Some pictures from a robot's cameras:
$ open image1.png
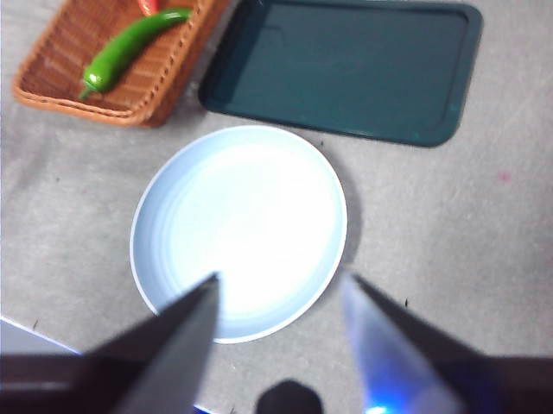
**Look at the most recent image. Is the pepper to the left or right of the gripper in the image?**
left

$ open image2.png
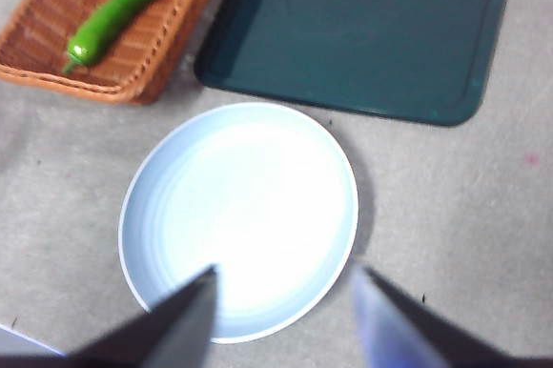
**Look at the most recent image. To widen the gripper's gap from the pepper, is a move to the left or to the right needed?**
right

